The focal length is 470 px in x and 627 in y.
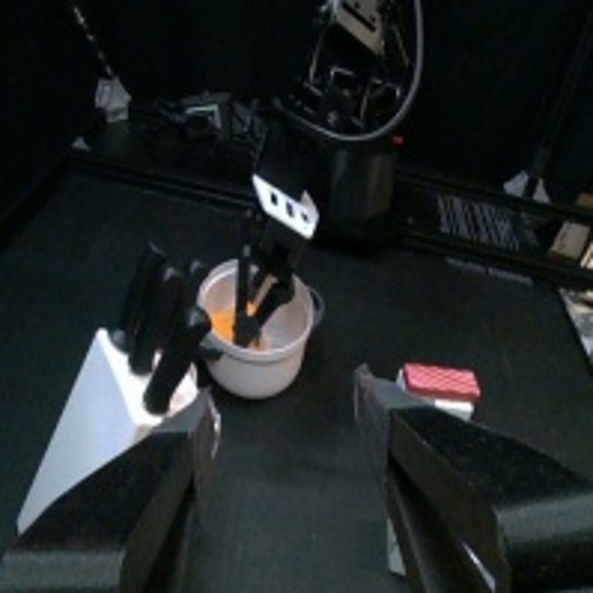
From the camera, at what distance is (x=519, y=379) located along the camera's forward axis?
56.3 centimetres

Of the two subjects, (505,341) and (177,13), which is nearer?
(505,341)

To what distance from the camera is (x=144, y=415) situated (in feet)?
0.891

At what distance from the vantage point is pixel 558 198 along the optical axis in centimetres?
86.2

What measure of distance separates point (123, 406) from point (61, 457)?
0.243 feet

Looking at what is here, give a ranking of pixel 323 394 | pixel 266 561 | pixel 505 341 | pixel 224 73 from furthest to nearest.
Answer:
1. pixel 224 73
2. pixel 505 341
3. pixel 323 394
4. pixel 266 561

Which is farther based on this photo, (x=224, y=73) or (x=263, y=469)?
(x=224, y=73)

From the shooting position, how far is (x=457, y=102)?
0.835 meters

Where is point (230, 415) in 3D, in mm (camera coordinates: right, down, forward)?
(-66, 90, 461)

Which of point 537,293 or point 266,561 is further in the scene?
point 537,293

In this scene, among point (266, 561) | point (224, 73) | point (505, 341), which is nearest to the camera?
point (266, 561)

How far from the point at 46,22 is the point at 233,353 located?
527 mm

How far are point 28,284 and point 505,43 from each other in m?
0.763

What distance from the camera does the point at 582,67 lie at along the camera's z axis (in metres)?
0.777

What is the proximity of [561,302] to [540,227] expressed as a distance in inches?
6.83

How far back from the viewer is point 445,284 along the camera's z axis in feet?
2.178

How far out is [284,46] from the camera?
0.844 m

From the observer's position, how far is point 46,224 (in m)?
0.617

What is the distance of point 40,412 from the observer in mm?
429

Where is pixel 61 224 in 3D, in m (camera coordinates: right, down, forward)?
(-0.318, -0.072, 0.622)

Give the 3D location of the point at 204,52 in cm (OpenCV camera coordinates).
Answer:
(-16.9, -33.5, 86.5)

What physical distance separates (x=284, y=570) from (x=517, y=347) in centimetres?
38.9

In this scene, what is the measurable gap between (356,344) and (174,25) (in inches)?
22.85
